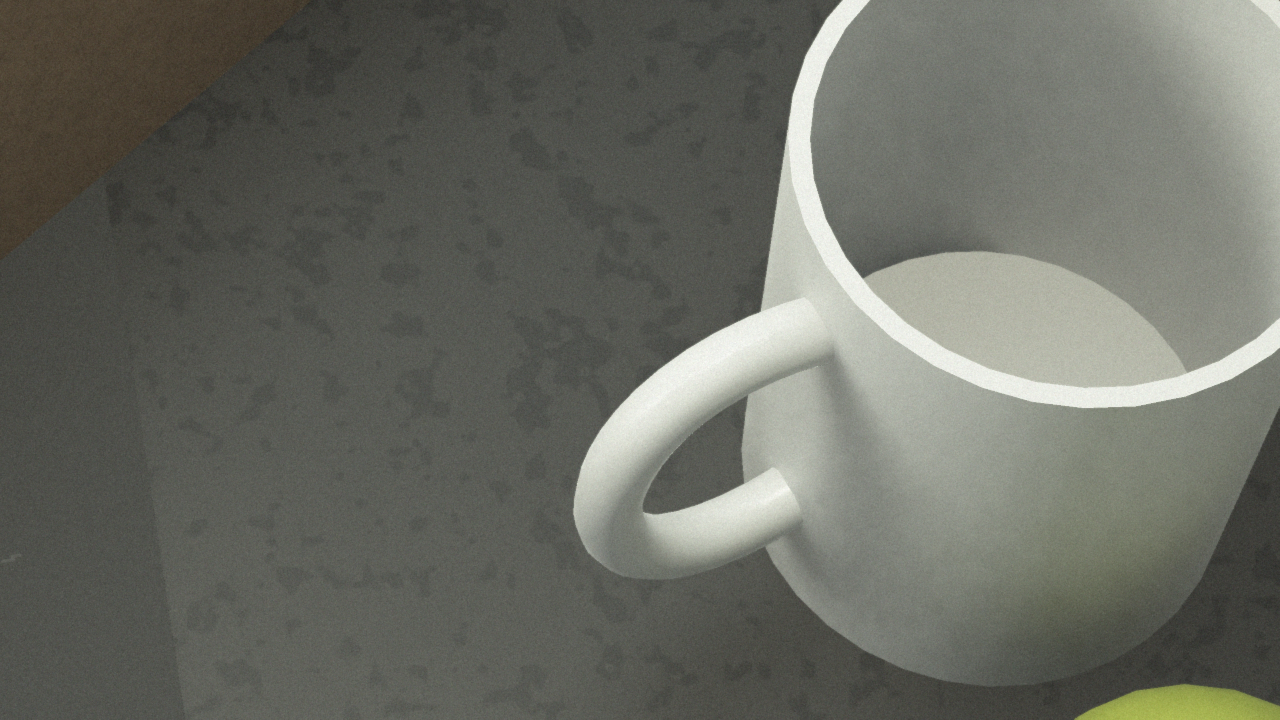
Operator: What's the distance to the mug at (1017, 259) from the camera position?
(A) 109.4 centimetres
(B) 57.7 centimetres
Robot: B
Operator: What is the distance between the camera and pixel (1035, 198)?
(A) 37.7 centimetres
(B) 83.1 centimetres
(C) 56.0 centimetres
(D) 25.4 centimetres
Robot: C
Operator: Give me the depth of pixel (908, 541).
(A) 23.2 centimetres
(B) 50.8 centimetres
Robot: B
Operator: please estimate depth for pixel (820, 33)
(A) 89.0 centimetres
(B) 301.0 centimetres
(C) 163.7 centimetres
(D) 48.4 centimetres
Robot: D
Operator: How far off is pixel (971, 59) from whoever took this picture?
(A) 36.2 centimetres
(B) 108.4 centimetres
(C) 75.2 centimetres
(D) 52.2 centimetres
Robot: D
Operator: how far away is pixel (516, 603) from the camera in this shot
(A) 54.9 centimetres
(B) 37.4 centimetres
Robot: A
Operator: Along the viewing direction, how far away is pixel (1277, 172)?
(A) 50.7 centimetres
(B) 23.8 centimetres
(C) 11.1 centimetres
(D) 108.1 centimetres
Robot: A
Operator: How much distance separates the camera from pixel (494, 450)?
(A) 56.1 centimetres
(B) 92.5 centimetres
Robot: A
